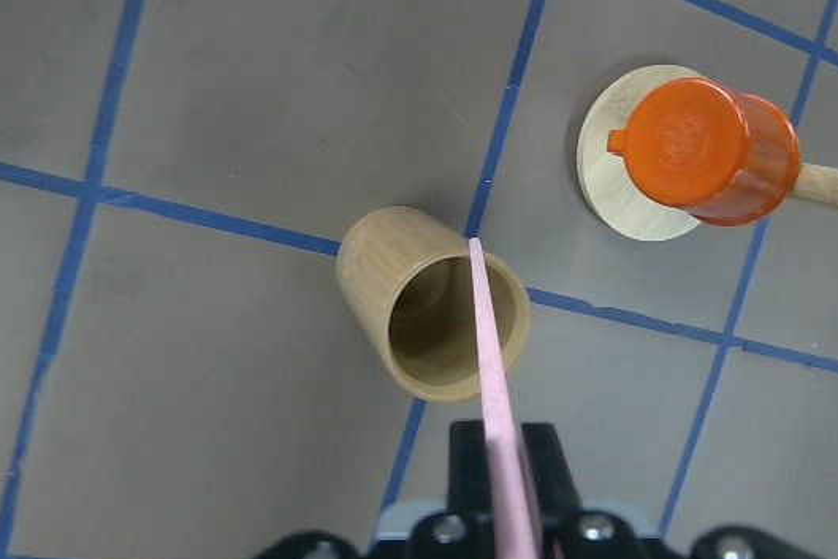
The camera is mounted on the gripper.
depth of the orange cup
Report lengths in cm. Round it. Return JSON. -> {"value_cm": 36}
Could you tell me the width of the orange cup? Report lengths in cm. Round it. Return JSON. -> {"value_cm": 6}
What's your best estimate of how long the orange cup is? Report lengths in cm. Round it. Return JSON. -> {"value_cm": 9}
